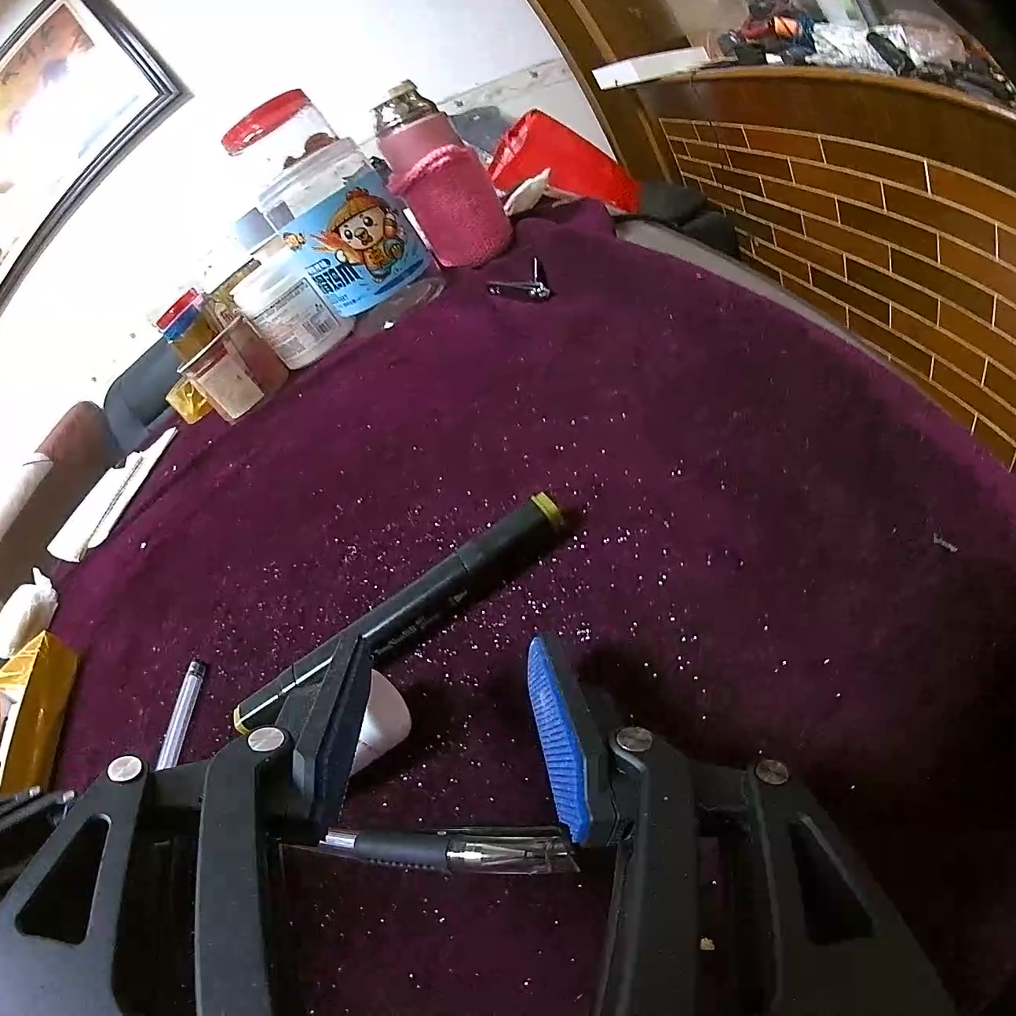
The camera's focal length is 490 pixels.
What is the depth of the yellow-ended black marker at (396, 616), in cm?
16.7
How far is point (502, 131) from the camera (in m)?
1.076
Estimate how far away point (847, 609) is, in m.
0.091
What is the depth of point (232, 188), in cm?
122.4
